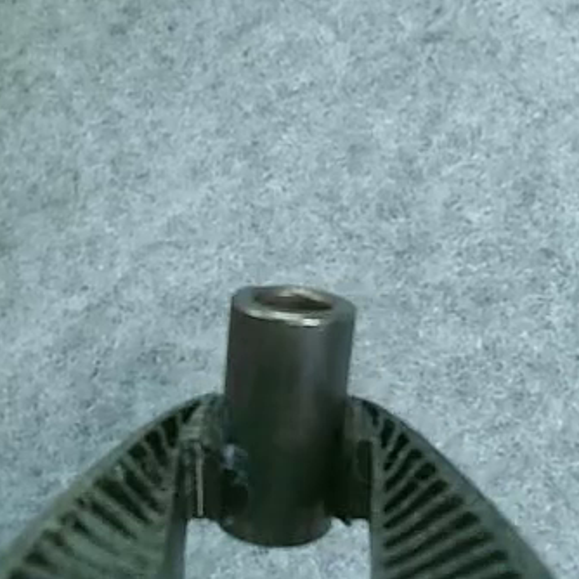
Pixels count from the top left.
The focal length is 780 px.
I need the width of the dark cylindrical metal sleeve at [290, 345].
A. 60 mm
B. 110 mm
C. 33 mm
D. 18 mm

D. 18 mm

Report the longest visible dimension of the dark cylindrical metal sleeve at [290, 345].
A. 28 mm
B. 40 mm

B. 40 mm

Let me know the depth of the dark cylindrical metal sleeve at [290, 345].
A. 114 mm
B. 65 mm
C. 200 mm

A. 114 mm

